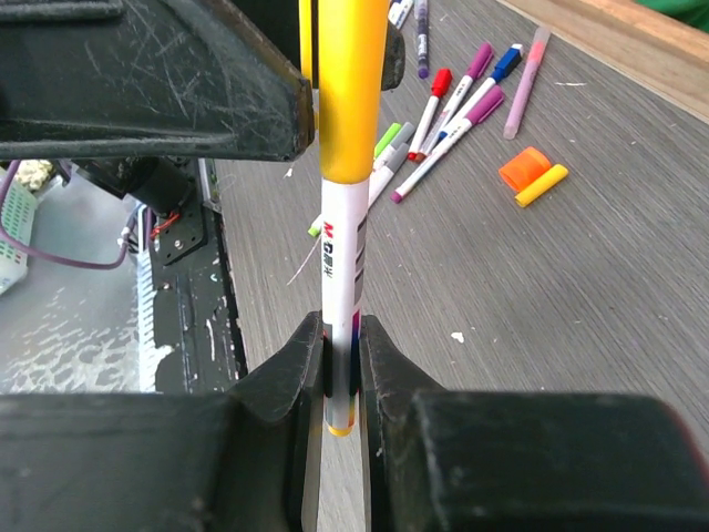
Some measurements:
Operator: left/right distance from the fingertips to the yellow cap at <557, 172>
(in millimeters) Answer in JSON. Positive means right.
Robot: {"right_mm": 163}
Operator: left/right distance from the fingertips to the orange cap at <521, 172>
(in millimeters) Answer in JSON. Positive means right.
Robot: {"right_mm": 140}
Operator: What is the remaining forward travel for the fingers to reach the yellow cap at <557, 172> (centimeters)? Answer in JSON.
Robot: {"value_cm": 19.0}
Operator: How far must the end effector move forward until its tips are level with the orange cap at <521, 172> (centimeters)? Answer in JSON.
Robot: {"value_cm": 20.0}
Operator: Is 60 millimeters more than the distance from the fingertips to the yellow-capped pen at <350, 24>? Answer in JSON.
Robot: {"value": false}
